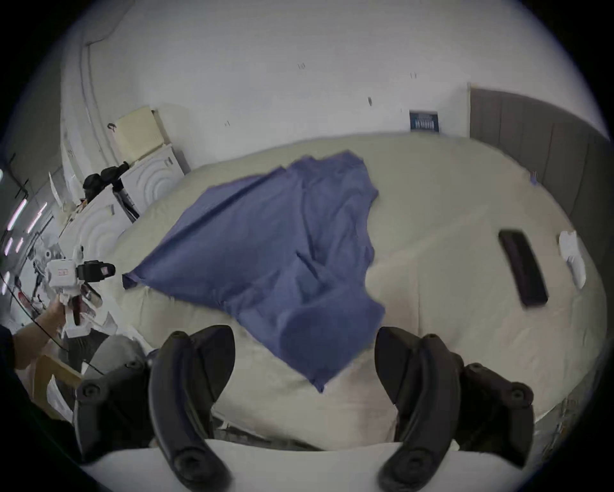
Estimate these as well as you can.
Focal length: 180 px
Estimate how far from the lens the surface at (182, 319) is.
Its depth is about 9.9 inches.
Tell me how far into the scene the surface at (232, 160) sits, measured from the camera.
That's 45.4 inches.
In this image, which is closer: the surface at (344, 363) or the surface at (379, 362)?
The surface at (379, 362) is closest.
Which of the surface at (407, 295) and the surface at (342, 190) is at the front, depth-wise?
The surface at (407, 295) is closer.
Range to the surface at (394, 375)?
Around 2.7 inches.
Between the surface at (182, 319) and the surface at (232, 160), what's the distance?
About 47.8 inches apart.
